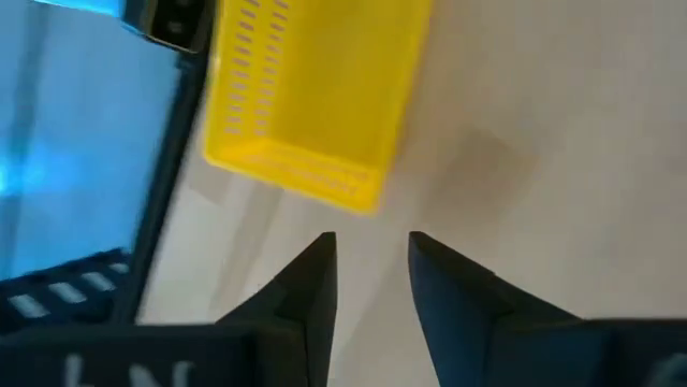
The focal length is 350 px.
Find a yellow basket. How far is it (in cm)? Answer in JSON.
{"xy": [316, 57], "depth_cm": 24.2}
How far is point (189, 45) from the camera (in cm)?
26.5
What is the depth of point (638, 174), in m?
0.19
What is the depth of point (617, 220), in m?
0.19
